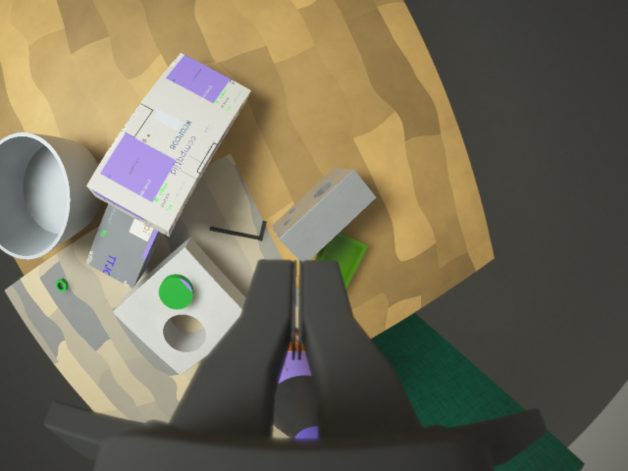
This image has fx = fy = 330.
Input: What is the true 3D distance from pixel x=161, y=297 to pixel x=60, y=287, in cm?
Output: 13.9 centimetres
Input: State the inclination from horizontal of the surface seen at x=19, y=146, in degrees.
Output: 88°
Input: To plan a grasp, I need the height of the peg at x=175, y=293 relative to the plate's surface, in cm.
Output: 0.9 centimetres
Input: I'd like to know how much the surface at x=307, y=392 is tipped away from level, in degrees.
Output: 62°
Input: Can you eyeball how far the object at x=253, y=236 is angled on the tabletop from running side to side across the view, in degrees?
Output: 15°
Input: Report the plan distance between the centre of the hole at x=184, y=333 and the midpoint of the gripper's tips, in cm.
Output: 14.6 centimetres
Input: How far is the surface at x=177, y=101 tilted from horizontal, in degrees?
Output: 23°
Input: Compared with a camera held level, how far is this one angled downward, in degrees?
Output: 71°
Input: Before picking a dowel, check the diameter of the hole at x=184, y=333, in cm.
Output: 4.2 centimetres
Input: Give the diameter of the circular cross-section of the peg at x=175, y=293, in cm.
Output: 3.1 centimetres
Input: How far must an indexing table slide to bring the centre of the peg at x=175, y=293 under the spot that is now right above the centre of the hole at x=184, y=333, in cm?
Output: 4.6 centimetres
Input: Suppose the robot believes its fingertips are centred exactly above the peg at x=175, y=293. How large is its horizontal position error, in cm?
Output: 10.9 centimetres
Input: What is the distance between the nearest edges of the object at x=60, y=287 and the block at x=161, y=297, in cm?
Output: 6.9 centimetres
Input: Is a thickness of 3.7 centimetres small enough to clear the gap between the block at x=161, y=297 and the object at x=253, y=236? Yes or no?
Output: No
